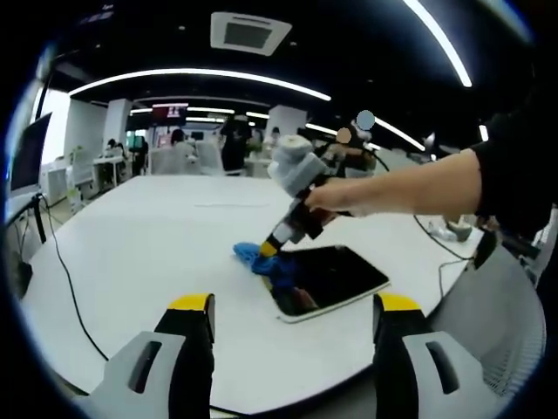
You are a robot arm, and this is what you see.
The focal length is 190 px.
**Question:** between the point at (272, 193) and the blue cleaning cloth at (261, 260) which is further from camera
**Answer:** The point at (272, 193)

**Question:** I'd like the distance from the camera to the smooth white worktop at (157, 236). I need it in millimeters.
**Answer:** 322 millimeters

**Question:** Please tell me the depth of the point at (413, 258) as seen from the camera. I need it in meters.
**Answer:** 0.401 meters

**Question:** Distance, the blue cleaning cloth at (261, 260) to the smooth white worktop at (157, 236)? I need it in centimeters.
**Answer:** 24.4 centimeters

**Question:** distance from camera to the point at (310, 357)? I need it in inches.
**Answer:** 6.0 inches

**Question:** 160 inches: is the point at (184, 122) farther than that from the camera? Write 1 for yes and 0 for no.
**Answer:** 0

